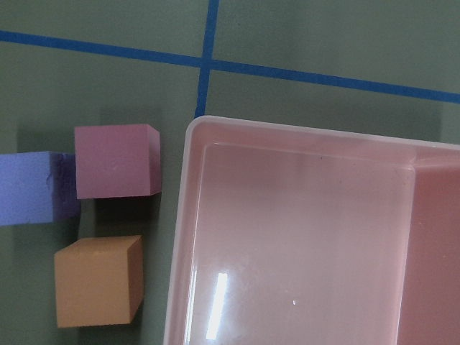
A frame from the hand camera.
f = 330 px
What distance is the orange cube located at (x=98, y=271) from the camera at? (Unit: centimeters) ~27.2 cm
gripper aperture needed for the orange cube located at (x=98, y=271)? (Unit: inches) ~3.0 in
